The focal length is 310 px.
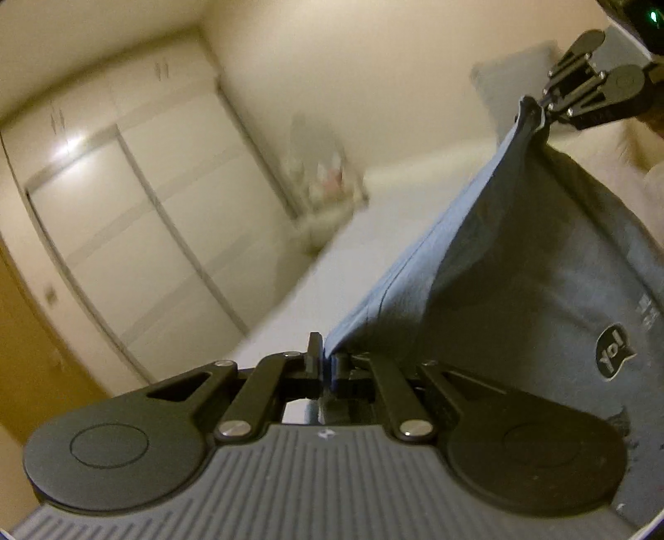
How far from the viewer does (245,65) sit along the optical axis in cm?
192.3

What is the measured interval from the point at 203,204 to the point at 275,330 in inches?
51.60

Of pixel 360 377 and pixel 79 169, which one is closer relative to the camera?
pixel 360 377

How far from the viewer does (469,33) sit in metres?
0.980

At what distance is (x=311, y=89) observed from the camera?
1.748 metres

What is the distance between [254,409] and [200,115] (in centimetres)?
252.0

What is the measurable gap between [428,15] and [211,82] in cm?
181.7

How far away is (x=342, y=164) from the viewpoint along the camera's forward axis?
197.0cm

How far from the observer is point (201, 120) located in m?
2.015

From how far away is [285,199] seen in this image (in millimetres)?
2410

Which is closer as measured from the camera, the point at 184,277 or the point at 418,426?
the point at 418,426

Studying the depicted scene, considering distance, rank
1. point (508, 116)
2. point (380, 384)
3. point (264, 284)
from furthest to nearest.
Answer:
point (264, 284) → point (508, 116) → point (380, 384)

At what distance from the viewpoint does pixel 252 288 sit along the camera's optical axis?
2.179m

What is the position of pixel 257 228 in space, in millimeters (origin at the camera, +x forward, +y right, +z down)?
(2243, -574, -317)

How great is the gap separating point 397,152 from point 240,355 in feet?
4.464

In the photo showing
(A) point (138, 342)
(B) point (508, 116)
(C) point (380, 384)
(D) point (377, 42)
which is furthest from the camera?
(A) point (138, 342)

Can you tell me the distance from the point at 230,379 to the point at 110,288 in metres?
2.058

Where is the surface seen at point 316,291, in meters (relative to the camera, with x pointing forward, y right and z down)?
(1.175, -0.066, 0.079)

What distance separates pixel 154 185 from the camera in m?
1.802

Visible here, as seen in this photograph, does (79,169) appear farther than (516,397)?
Yes

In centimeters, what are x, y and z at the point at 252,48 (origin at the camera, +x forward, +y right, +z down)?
(177.8, -59.6, -163.3)

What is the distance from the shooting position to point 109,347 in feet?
5.204

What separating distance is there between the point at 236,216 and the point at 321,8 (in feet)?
5.116
